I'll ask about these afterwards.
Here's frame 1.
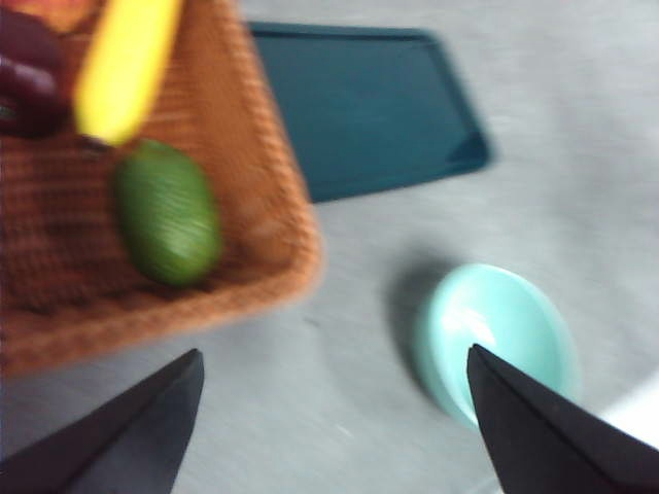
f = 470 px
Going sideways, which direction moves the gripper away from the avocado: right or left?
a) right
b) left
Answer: a)
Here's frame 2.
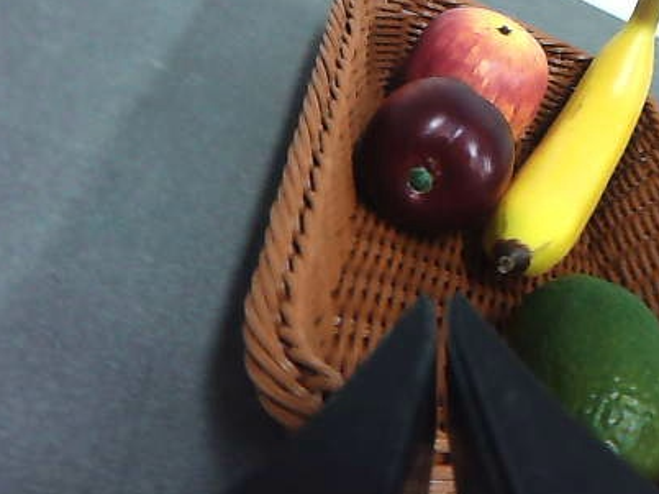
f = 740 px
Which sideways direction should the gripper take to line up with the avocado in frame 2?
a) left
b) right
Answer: b)
